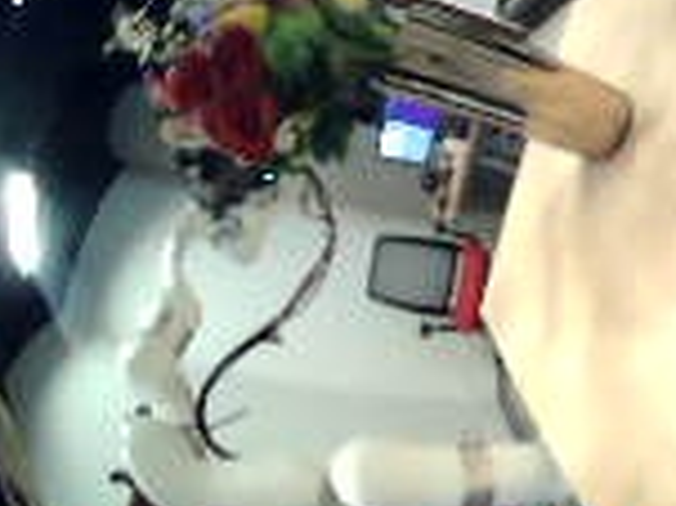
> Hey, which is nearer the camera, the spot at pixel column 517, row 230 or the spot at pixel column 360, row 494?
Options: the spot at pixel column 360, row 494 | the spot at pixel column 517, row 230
the spot at pixel column 360, row 494
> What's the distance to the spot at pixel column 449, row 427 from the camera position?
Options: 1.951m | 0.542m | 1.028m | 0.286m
1.951m
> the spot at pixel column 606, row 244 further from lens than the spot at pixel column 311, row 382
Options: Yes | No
No
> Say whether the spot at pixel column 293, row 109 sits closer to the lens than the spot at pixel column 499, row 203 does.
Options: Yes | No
Yes
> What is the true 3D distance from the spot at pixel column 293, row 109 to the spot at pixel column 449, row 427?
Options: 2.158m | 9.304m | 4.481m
2.158m
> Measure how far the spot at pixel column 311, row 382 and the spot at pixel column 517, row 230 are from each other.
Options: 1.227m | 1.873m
1.873m
